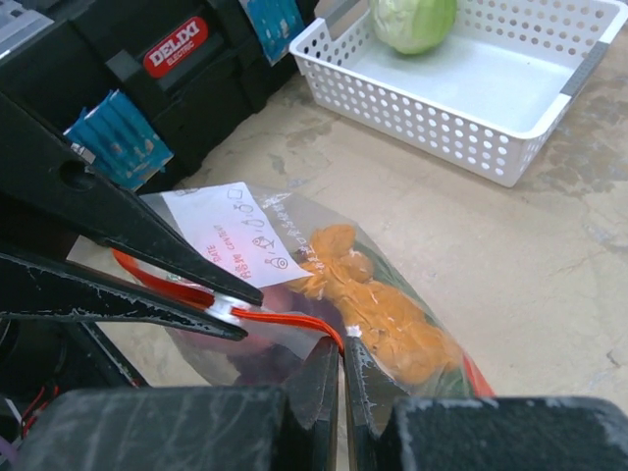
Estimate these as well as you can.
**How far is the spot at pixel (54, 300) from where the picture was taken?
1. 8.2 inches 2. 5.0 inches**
2.

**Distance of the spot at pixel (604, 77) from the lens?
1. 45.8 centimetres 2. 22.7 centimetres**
1.

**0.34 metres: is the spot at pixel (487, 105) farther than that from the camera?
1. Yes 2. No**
1.

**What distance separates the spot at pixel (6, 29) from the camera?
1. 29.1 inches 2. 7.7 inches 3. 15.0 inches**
3.

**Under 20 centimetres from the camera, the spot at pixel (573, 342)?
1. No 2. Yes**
1.

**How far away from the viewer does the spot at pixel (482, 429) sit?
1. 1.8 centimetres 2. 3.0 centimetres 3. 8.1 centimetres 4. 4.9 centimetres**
2.

